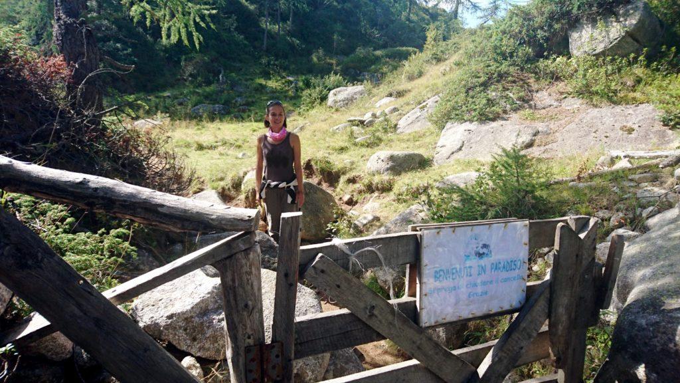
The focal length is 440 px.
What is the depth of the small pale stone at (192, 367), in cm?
361.9
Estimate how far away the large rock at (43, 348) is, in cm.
327.0
